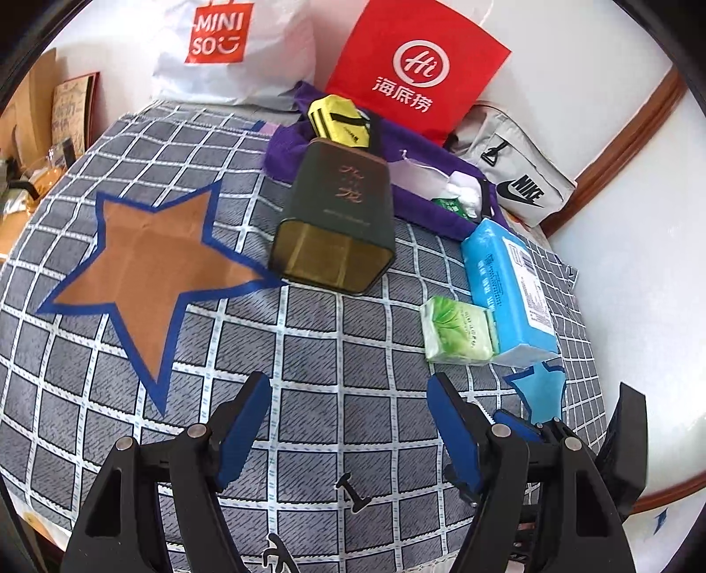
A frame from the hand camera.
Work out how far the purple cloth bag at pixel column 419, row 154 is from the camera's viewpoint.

Approximately 40.0 cm.

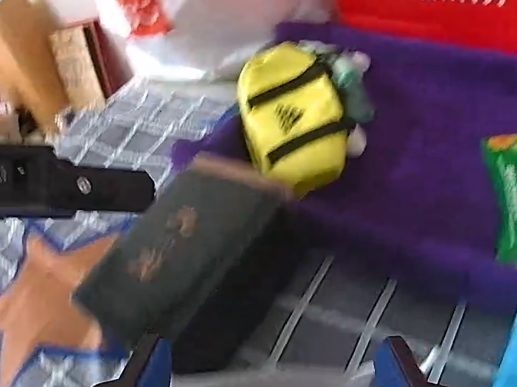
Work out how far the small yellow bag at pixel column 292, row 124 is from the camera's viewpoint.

Approximately 29.3 cm.

